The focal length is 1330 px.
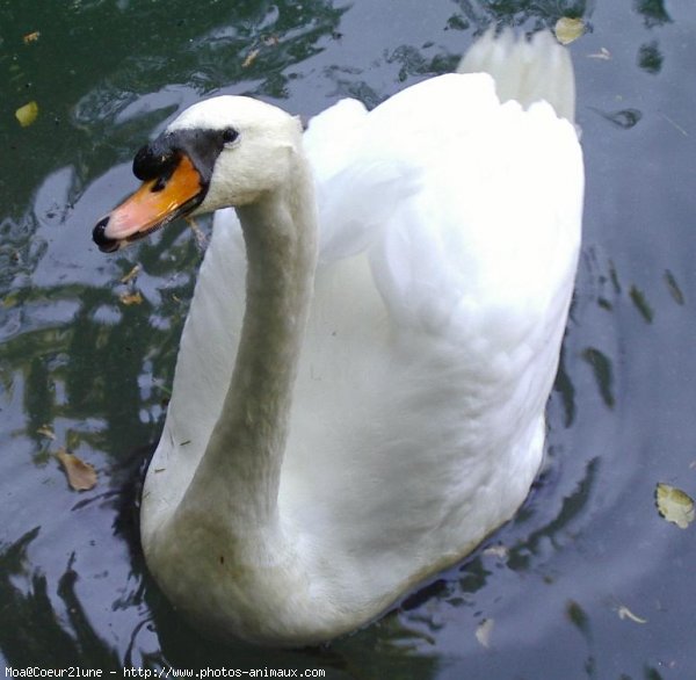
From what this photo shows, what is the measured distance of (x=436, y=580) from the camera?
15.5 ft

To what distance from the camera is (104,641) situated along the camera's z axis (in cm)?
445

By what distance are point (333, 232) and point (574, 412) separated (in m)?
1.59

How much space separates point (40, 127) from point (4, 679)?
301 centimetres

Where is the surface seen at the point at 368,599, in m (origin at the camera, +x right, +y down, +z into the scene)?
(0.07, 0.84, 4.34)

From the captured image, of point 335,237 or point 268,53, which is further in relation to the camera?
point 268,53

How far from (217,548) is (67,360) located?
163cm

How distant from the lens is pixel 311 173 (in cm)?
321

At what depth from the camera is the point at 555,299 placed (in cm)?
441

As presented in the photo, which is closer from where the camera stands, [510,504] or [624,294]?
[510,504]

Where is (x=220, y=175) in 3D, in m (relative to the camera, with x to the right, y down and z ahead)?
(-0.28, -0.37, 2.99)

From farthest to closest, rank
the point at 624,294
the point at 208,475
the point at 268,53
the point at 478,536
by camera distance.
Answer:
the point at 268,53 → the point at 624,294 → the point at 478,536 → the point at 208,475

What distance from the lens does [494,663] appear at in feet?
14.8

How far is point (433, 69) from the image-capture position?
686 centimetres

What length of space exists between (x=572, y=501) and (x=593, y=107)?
2501mm

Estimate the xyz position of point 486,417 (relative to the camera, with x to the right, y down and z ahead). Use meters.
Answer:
(0.43, 0.24, 4.16)

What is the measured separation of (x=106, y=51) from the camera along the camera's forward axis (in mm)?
6836

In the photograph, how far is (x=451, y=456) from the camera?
13.6 feet

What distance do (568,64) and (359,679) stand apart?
8.48ft

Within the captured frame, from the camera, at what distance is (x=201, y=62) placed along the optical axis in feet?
22.3

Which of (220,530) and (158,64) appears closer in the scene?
(220,530)

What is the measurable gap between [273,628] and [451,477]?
2.39ft

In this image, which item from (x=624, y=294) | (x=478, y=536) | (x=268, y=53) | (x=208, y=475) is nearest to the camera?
(x=208, y=475)
